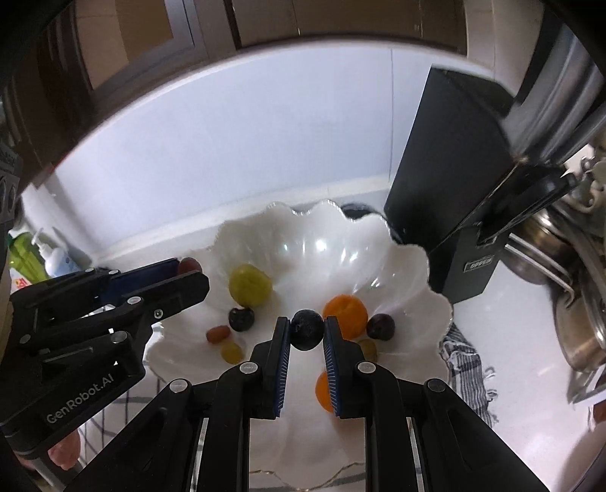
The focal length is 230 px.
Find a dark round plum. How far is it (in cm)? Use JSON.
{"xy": [306, 329], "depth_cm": 11.5}
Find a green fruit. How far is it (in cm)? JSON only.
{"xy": [250, 285], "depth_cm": 23.9}
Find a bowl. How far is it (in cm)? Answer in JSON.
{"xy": [326, 242], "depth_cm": 27.3}
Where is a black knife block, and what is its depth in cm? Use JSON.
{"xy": [458, 189], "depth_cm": 14.0}
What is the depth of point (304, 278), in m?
0.278
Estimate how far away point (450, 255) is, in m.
0.180
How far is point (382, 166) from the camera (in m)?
0.304
